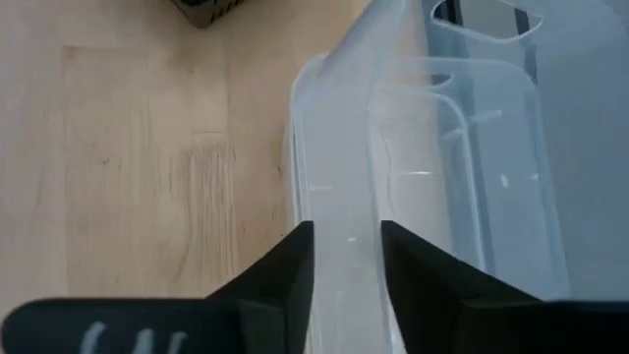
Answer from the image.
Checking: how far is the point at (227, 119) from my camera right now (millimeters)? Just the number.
203

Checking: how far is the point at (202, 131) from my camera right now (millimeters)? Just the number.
198

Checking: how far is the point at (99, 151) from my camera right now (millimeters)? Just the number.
182

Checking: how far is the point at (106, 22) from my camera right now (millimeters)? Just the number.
190

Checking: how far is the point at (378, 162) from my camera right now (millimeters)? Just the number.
220

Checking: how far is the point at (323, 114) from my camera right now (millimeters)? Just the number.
214

